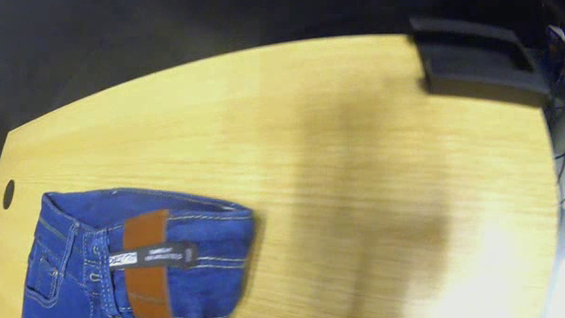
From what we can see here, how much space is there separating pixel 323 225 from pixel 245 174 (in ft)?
0.207

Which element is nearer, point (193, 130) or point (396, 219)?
point (396, 219)

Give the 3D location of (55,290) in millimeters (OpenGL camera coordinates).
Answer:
(-204, -133, -193)

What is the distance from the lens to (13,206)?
0.319 metres

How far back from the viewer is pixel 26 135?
0.387 meters

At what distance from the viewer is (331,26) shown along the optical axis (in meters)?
0.804

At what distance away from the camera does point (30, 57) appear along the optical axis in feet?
1.434

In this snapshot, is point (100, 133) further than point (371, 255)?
Yes

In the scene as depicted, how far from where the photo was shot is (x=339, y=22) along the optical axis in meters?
0.766

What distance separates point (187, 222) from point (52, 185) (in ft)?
0.837

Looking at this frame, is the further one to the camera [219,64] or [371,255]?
[219,64]

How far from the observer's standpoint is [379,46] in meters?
0.195

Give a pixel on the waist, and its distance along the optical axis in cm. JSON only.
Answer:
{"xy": [147, 202], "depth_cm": 19.9}

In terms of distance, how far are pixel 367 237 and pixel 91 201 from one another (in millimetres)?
226

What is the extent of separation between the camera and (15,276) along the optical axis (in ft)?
0.840

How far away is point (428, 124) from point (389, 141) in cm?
2.9

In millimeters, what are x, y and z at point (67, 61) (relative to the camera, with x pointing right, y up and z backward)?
(-428, 271, -503)

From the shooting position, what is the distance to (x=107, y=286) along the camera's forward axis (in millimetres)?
153
